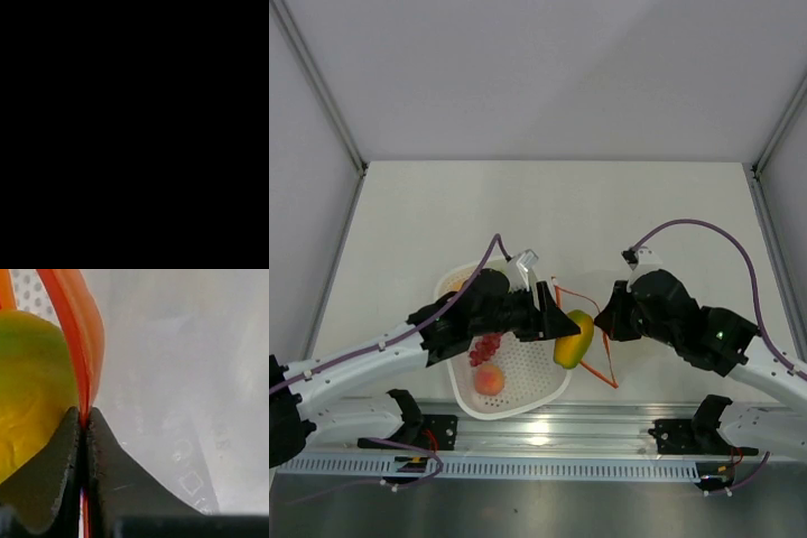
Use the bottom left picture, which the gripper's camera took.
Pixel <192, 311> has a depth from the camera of 32.2 centimetres.
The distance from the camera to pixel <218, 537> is 4.2 centimetres.
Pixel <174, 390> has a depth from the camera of 33.1 centimetres.
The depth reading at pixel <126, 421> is 34.5 centimetres.
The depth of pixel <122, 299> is 33.6 centimetres.
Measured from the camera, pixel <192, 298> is 32.1 centimetres away.
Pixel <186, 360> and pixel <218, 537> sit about 28.8 centimetres from each other.
